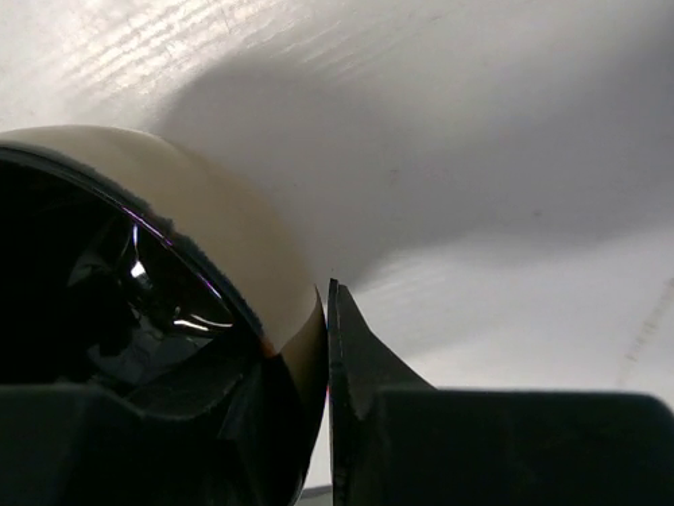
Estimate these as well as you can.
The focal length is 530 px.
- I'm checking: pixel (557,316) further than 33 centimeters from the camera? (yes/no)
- no
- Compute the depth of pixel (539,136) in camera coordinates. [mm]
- ~141 millimeters
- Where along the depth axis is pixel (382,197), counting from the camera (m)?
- ~0.159 meters
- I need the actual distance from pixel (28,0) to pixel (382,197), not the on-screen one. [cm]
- ~12.1 centimeters
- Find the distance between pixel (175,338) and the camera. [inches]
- ~6.8 inches
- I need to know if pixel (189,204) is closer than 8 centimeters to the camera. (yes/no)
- no
